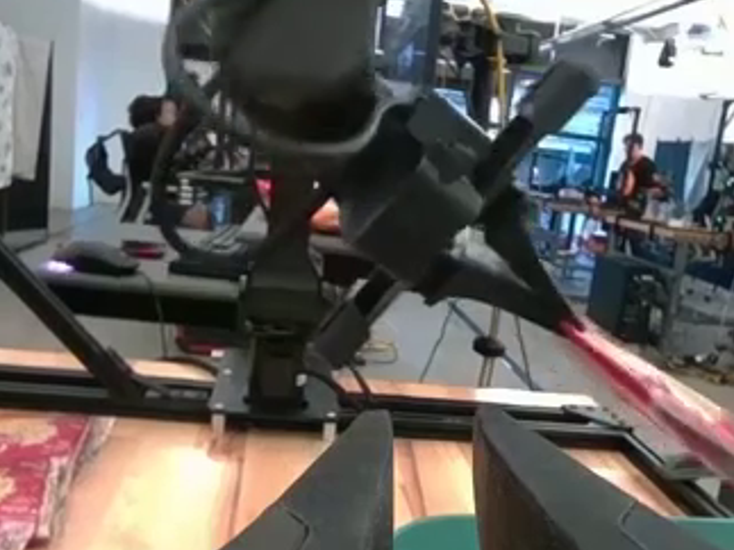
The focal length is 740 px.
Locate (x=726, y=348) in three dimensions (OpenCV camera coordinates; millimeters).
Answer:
(2146, 442, 4343)

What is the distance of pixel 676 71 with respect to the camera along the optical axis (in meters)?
5.37

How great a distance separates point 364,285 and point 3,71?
199.00 inches

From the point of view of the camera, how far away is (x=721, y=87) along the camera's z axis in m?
5.35

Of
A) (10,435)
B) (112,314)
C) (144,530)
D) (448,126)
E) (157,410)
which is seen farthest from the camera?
(112,314)

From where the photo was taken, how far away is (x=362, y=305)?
369 millimetres

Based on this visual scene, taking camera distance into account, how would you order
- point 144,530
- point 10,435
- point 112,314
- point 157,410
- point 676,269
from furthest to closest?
point 676,269, point 112,314, point 157,410, point 10,435, point 144,530

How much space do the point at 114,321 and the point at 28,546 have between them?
587mm

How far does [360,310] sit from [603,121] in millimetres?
5421

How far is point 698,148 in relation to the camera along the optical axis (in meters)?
5.08

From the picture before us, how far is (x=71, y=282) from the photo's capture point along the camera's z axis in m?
1.01

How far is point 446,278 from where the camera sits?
347mm

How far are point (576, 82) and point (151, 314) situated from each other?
0.82m

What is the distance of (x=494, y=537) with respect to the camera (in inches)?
3.51

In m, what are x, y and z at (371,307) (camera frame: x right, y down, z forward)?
(0.002, 0.017, 0.368)

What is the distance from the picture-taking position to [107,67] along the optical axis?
526.8cm

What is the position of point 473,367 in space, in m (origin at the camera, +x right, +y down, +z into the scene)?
(0.235, 0.203, 1.607)

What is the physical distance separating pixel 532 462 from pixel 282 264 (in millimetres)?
613

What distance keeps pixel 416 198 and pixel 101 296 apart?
818mm

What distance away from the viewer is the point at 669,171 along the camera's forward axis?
5.17 m

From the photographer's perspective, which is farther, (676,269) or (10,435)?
(676,269)

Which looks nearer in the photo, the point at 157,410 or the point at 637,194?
the point at 157,410

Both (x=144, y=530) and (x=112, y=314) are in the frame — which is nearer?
(x=144, y=530)
